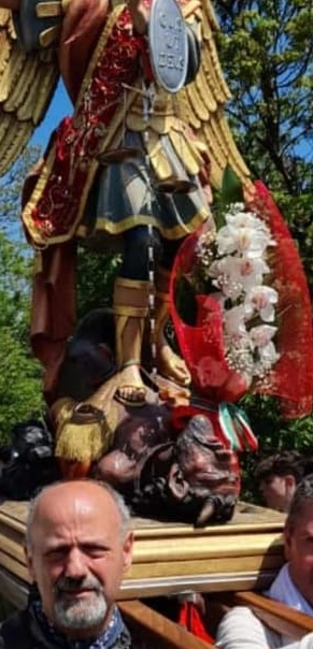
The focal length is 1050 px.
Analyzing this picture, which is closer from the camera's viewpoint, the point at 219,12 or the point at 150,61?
the point at 150,61

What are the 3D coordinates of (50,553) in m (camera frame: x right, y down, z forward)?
(-0.19, 0.41, 1.88)

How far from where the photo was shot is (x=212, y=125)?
4140 mm

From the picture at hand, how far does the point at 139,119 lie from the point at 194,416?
3.42 ft

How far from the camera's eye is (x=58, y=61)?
374 centimetres

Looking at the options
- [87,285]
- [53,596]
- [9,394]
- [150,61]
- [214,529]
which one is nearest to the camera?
[53,596]

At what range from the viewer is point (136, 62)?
11.6 ft

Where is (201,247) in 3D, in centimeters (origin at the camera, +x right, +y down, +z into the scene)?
(15, -25, 346)

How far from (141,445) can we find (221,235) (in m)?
0.69

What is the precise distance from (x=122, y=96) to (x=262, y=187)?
1.92ft

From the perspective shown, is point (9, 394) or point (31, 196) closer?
point (31, 196)

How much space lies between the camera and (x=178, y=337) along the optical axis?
10.9 feet

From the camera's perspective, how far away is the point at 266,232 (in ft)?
10.7

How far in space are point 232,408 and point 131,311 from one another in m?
0.52

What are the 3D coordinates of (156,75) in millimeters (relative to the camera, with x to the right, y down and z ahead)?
(0, -817, 3414)

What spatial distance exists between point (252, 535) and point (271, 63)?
24.6 feet

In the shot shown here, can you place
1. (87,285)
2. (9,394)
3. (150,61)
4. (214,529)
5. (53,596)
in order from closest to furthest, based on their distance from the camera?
(53,596) < (214,529) < (150,61) < (87,285) < (9,394)

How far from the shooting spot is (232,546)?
2.79 meters

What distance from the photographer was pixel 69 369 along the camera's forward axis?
378cm

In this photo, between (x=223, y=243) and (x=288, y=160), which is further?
(x=288, y=160)

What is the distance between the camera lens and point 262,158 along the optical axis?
992 centimetres

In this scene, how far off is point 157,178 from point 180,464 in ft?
3.30

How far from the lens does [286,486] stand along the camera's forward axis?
142 inches
